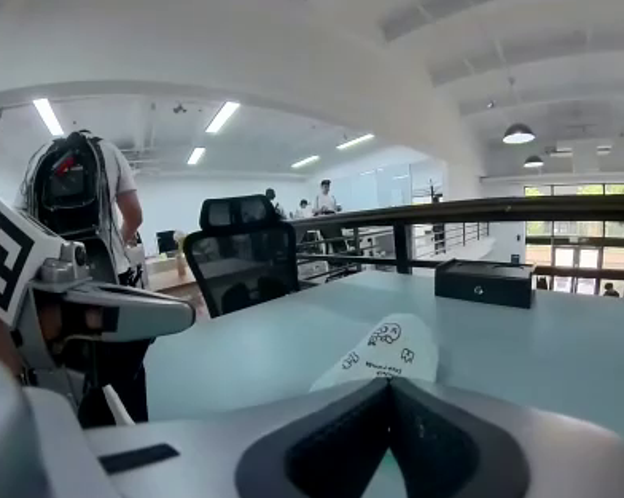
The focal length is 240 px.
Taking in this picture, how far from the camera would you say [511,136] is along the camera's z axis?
8.659ft

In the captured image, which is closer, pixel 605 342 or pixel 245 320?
pixel 605 342

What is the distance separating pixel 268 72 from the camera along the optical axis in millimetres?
2126

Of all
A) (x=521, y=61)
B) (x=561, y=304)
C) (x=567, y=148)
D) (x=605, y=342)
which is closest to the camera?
(x=605, y=342)

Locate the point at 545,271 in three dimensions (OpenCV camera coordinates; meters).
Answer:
(0.615, 0.058, 0.447)

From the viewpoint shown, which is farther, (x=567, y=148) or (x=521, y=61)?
(x=567, y=148)

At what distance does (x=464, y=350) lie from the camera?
31.6cm

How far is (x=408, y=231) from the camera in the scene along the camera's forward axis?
94.6 centimetres

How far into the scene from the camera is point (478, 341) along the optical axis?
1.081 feet

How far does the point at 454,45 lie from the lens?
2663mm

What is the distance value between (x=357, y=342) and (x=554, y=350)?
1.136 feet

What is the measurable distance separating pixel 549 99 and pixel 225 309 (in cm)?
558.4

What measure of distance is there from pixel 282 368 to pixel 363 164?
5.81 meters

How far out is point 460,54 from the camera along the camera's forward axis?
2.82m

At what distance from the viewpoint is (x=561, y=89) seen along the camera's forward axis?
229.4cm

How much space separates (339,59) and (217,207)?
8.732 feet

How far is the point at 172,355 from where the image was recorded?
18.85 inches

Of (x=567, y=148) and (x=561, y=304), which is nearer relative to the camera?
(x=561, y=304)

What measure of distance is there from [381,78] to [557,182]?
472.1 cm

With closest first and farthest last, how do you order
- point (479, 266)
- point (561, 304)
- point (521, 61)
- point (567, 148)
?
point (561, 304), point (479, 266), point (521, 61), point (567, 148)

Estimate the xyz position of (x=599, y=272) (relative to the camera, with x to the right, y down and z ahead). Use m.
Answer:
(0.796, 0.064, 0.367)

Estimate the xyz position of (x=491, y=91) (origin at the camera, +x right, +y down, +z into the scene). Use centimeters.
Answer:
(314.6, -312.8, 325.6)

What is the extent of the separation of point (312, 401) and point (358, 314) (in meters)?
0.51
